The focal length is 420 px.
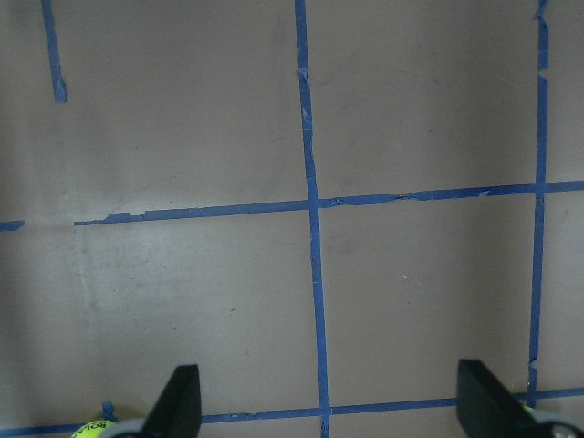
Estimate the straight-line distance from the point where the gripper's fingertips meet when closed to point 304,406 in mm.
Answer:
356

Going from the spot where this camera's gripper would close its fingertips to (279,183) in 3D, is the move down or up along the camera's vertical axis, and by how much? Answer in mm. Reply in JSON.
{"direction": "up", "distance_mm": 93}

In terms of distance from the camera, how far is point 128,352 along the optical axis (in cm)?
46.4

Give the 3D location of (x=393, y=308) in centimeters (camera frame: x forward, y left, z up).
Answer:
(46.0, -10.5, -10.1)

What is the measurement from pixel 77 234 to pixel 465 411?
1.372ft

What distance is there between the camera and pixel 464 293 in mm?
458

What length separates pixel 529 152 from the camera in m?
0.433

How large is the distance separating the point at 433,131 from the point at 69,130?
367 mm

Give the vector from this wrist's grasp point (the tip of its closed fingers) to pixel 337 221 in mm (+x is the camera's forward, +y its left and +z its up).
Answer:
(282, -31, 55)

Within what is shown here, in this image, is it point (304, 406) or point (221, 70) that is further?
point (304, 406)

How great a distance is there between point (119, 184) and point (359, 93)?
26.0 centimetres

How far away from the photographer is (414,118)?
0.425 meters

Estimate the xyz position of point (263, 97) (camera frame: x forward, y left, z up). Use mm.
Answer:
(419, 34, 118)

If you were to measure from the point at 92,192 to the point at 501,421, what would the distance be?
1.388 feet

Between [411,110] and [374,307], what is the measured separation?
0.211m

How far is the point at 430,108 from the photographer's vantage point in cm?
42.3

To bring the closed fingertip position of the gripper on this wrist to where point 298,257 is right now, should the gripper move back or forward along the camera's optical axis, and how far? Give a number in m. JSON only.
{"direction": "forward", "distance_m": 0.289}

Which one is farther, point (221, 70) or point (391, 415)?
point (391, 415)

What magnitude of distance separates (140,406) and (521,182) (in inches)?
19.01

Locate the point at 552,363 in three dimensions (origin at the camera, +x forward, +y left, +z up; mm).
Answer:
(475, -288, -167)

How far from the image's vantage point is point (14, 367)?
1.527ft

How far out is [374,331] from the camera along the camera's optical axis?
18.28 inches

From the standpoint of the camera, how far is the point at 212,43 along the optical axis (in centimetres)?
41.0

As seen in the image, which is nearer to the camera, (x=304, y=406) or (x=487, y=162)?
(x=487, y=162)

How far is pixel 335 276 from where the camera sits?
0.453 meters
